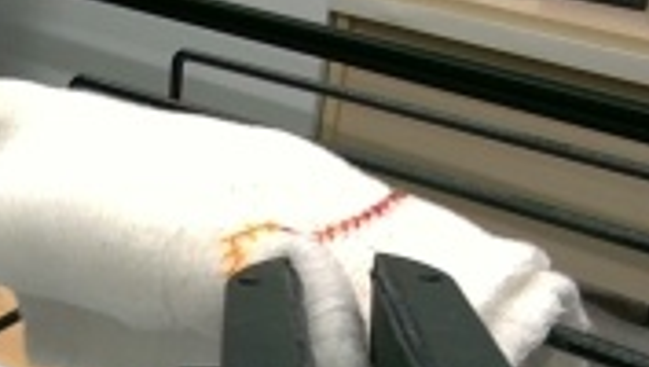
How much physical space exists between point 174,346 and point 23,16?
181.2cm

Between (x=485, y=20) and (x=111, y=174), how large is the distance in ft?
4.07

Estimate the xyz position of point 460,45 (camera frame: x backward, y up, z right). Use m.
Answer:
(-1.358, 0.221, 0.218)

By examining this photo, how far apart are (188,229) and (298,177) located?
20 mm

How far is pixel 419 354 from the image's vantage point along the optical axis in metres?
0.08

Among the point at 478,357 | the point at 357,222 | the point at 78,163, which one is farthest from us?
the point at 78,163

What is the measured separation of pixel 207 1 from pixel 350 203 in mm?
1122

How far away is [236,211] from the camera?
0.360 feet

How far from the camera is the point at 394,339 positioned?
0.270 feet

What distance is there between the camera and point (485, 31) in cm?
131.4

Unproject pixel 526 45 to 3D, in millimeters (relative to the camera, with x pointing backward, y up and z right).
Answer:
(-1294, 210, 309)

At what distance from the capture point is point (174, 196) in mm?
115

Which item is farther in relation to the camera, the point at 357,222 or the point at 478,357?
the point at 357,222

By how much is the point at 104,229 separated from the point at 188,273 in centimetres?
1.8

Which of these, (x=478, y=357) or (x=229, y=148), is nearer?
(x=478, y=357)

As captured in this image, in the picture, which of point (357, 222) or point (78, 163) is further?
point (78, 163)

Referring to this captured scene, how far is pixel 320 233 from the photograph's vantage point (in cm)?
10.7

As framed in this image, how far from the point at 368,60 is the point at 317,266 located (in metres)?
1.01

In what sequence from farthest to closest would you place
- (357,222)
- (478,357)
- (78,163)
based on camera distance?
(78,163)
(357,222)
(478,357)

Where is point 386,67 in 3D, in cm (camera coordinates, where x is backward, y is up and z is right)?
(-108.8, 15.0, 8.0)

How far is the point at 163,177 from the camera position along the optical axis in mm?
121

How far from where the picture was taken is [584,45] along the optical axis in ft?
4.11

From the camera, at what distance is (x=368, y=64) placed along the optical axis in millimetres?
1101
